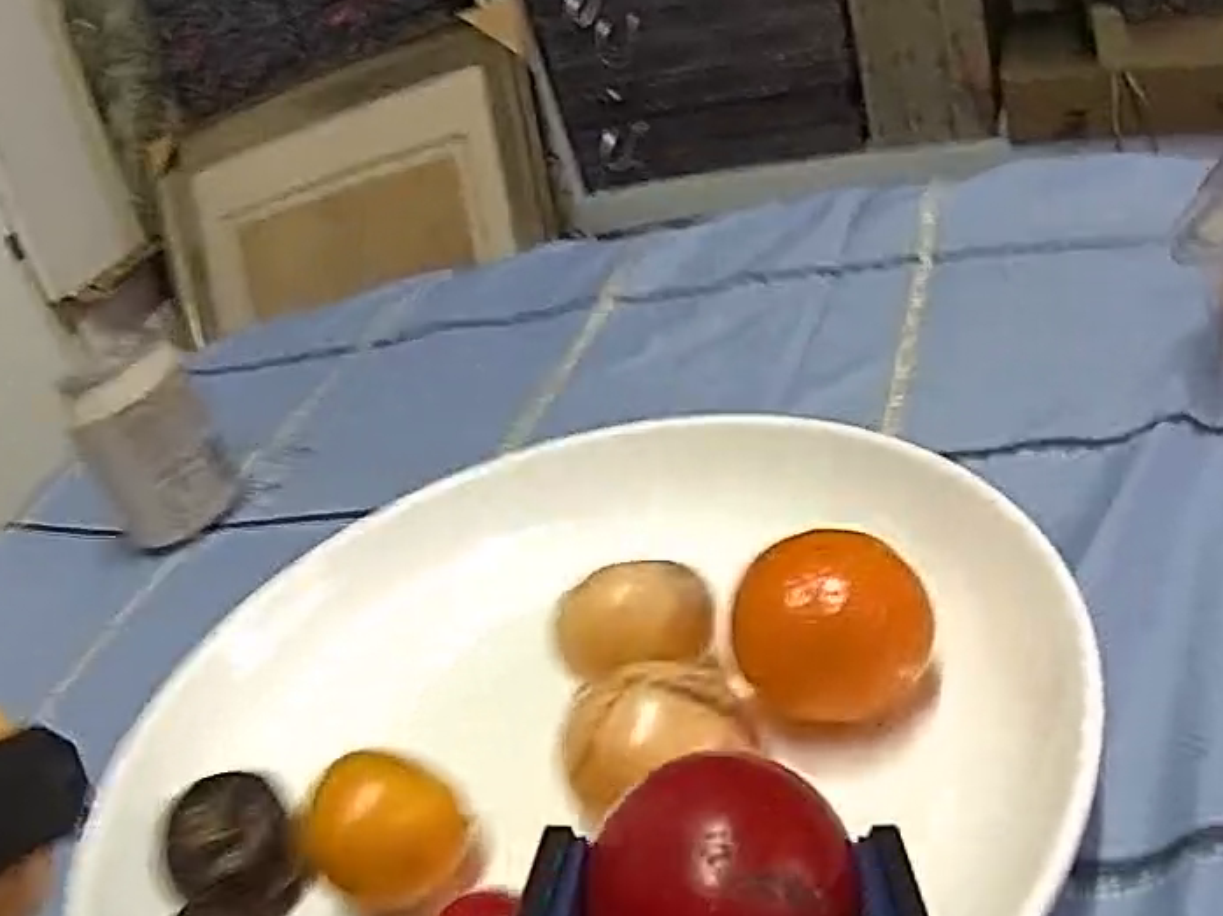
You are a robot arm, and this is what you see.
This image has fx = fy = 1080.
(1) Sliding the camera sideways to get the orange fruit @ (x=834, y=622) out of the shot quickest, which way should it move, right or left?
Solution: Left
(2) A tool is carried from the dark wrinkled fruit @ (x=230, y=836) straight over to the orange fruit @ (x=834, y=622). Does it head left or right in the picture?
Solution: Right
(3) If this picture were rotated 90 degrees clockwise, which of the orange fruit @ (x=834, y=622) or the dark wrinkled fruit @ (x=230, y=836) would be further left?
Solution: The dark wrinkled fruit
